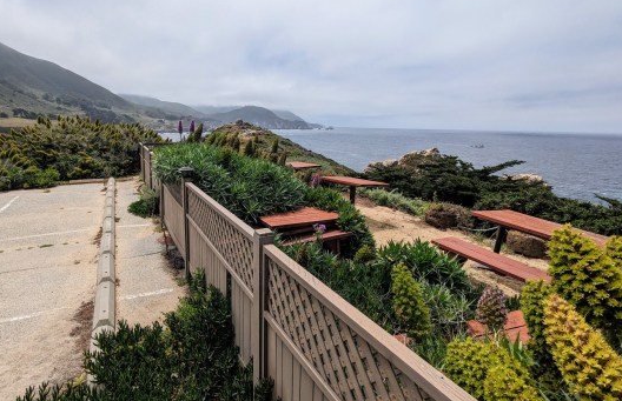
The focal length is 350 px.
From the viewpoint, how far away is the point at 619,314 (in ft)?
5.56

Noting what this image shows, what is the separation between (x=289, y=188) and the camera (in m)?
6.49

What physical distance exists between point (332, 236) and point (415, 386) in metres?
4.36

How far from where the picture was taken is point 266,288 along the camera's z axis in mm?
2610

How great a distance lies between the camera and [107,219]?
7.82 metres

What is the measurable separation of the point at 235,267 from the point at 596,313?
2568mm

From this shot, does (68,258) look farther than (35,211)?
No

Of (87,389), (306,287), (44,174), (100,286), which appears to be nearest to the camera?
(306,287)

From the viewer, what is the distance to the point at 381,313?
3.60 metres

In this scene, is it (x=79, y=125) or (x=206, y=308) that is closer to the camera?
(x=206, y=308)

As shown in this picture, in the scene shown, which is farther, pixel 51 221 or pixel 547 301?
pixel 51 221

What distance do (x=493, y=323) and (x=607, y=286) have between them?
1416 mm

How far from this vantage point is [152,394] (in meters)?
2.59

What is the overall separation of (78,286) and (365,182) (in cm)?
697

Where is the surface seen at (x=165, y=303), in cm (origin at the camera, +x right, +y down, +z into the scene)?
(-192, 137, 455)

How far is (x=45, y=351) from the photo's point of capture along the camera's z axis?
3.51 meters

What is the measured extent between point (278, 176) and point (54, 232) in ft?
16.9

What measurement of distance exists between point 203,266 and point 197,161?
2310mm

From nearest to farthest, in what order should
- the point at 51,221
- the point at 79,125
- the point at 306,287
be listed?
the point at 306,287 → the point at 51,221 → the point at 79,125

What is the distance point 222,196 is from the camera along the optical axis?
5.66 meters

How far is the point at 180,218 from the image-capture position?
17.9ft

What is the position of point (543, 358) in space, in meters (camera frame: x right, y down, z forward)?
(1.15, 0.78, 1.76)

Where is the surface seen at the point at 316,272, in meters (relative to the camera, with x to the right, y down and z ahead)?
(0.06, 0.86, 4.17)
